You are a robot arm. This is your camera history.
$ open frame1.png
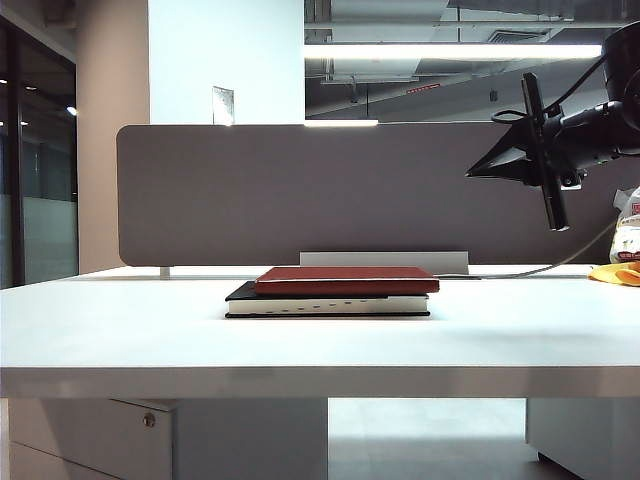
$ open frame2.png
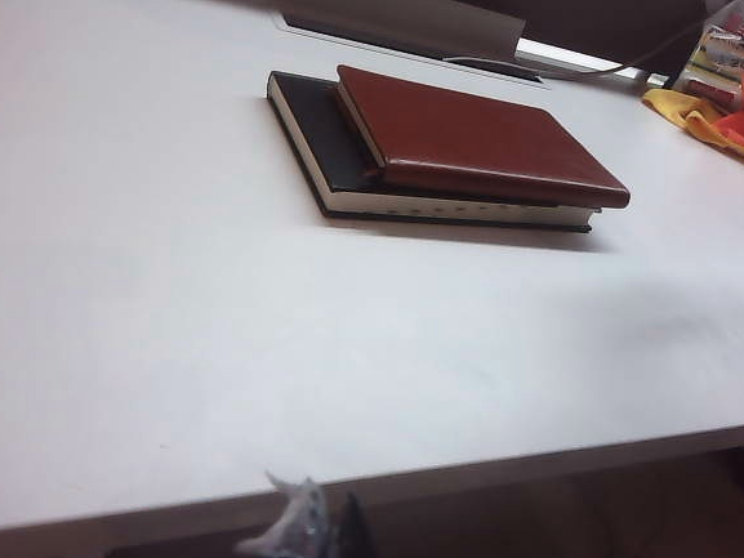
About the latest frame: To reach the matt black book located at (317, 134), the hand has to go left.
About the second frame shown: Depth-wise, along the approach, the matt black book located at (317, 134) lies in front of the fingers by fourteen inches.
